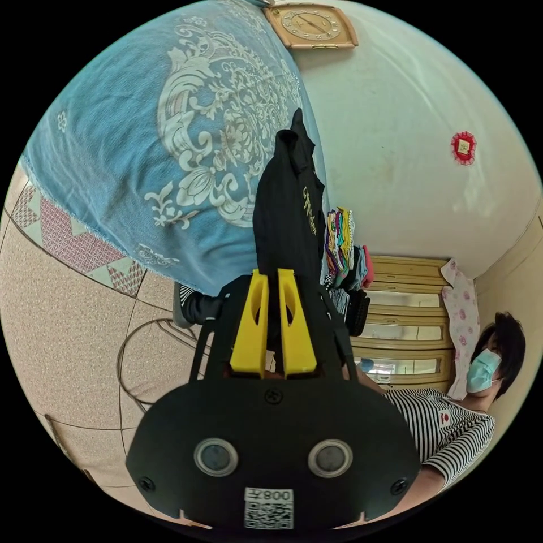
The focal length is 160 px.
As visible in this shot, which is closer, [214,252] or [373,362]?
[214,252]

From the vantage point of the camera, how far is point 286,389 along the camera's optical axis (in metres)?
0.05

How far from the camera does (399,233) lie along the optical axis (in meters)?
1.87

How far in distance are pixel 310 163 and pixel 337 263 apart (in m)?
1.13

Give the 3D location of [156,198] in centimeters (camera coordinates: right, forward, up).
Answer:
(-14.7, 15.4, 9.7)

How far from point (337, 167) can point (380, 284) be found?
188.4cm

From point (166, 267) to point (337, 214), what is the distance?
1.64m

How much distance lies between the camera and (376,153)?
3.347 feet

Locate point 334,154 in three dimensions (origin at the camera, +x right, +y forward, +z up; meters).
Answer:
(0.575, 1.183, 1.147)

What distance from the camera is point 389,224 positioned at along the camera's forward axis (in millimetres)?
1782

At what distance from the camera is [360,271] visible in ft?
6.23

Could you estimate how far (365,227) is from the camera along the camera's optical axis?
1988mm

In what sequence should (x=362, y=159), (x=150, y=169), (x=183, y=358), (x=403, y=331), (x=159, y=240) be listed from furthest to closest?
(x=403, y=331) → (x=362, y=159) → (x=183, y=358) → (x=159, y=240) → (x=150, y=169)

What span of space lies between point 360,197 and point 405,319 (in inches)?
76.15

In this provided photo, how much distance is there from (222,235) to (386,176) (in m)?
1.85

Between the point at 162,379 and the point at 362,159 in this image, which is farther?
the point at 362,159

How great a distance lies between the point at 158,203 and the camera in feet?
0.53

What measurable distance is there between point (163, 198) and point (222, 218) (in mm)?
88

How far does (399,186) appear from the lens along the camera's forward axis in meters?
1.23

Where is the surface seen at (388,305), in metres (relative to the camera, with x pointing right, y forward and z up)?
(1.823, 2.112, -0.457)

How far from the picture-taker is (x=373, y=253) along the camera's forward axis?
8.157ft

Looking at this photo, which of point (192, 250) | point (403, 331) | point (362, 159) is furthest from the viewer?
point (403, 331)

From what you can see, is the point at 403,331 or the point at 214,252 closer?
the point at 214,252
